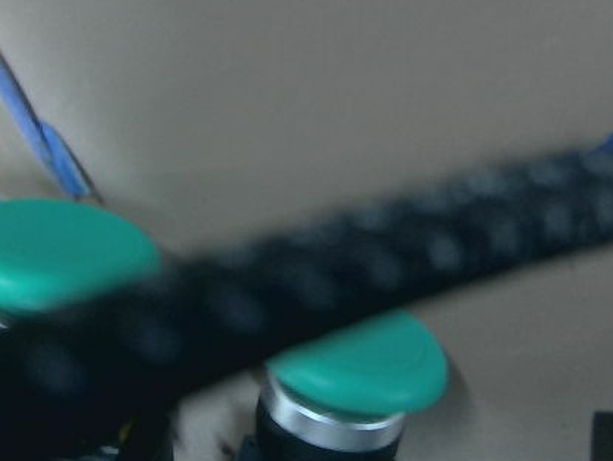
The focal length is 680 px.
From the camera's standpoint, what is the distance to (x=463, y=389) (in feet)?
0.543

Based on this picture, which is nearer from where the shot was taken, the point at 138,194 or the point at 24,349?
the point at 24,349

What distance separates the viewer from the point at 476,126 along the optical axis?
0.148 meters

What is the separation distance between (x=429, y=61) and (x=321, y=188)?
3.6 centimetres

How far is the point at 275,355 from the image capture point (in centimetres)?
14.5

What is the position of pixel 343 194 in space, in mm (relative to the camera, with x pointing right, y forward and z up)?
(8, 152, 8)

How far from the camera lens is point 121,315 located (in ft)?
0.433

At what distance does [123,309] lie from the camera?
132 mm

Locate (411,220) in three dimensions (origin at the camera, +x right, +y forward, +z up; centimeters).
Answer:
(2.4, 15.4, 0.2)

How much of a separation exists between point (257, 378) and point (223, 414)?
1.5 centimetres

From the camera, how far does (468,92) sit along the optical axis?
0.479 ft

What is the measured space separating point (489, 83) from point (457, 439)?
0.281 feet

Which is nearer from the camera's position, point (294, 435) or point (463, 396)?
point (294, 435)

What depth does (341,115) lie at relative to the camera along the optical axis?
0.147 meters

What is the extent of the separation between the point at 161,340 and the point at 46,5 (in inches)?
2.86

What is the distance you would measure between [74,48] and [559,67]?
0.338ft

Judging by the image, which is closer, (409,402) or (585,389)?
(409,402)

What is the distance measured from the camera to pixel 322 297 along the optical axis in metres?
0.150

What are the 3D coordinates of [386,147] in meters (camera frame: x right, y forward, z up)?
(0.018, 0.149, 0.018)

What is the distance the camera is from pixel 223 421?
0.545 ft

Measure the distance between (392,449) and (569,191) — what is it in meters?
0.068
